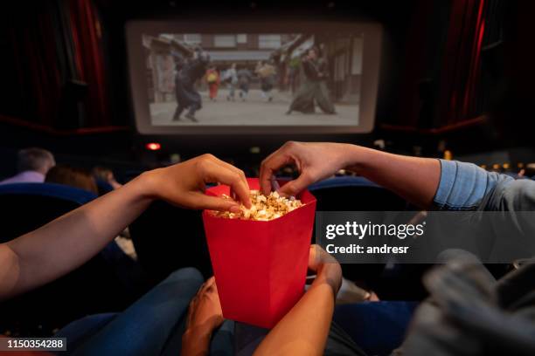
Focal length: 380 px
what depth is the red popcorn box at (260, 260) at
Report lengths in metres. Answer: 0.507 m
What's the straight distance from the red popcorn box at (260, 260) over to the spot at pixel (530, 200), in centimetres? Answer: 43.8 cm
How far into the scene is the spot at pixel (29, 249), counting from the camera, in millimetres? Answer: 575 mm
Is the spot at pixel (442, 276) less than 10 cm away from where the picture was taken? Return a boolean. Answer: false
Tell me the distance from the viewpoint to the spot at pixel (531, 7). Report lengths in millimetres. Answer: 343 mm
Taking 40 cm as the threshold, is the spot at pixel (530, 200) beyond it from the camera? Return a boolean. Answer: true
